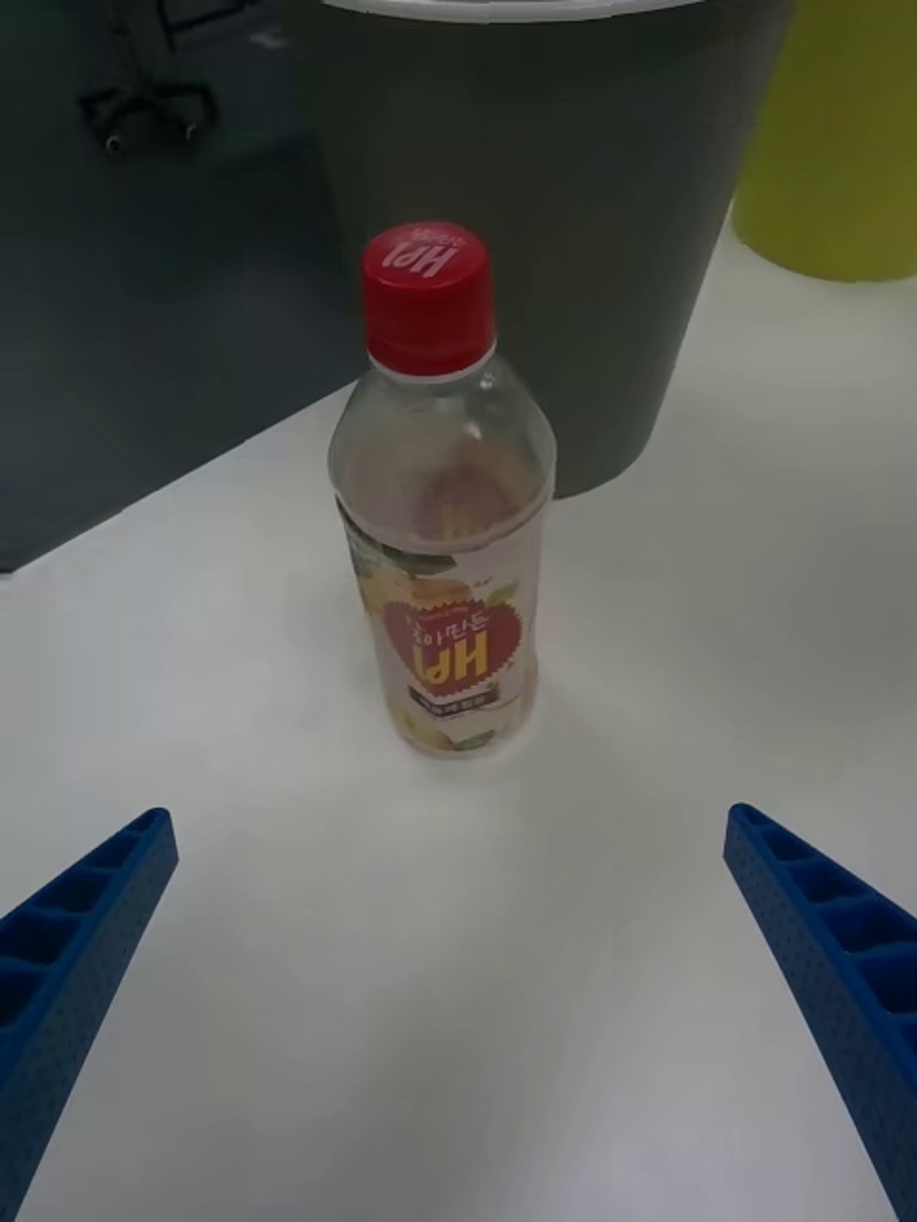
- If someone wrote a minus sign in front of their answer for the length of the plastic bottle @ 440,478 minus the length of the red cap @ 425,298, did they err?
- Yes.
- Which side, right or left, should the arm veer to deliberately nudge the gray bin @ 600,188?
- Right.
- If only a small saucer is free to put one down on, which would fit on it more easily, the red cap @ 425,298 or the plastic bottle @ 440,478?
- The red cap.
- Of the two sideways gaps around the gray bin @ 600,188, is the gap to the left border the smaller one?
- No.
